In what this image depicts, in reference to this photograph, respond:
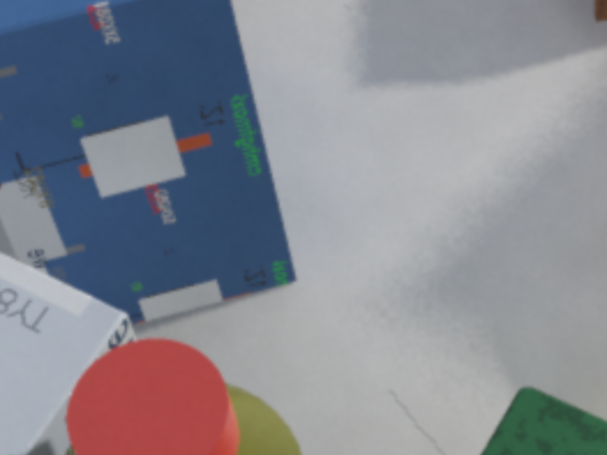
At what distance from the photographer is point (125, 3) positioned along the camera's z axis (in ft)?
1.418

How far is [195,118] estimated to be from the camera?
0.469 meters

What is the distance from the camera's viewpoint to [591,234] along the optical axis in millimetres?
531

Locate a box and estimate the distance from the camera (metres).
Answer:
(91, 28), 0.436 metres

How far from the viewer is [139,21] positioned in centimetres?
43.8
